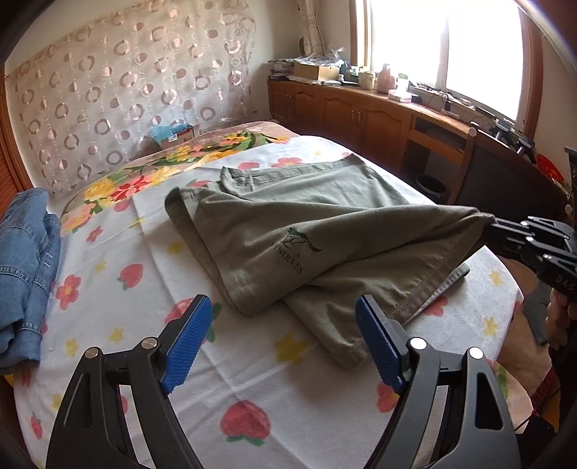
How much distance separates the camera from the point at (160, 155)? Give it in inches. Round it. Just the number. 42
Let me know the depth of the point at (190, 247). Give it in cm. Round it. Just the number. 22
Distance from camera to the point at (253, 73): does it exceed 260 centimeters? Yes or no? no
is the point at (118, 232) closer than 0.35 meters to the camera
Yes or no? yes
